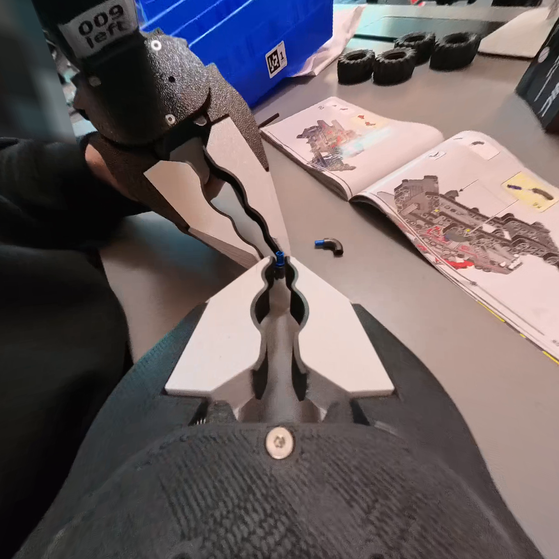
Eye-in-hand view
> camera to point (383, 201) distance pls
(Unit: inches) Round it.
8 inches.
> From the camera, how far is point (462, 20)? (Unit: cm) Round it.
41 centimetres.
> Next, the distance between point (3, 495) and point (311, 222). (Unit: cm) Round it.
25 centimetres.
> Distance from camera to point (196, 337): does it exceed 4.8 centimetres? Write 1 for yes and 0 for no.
1
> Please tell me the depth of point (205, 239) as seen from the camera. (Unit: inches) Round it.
6 inches.
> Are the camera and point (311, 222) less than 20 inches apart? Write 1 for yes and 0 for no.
1
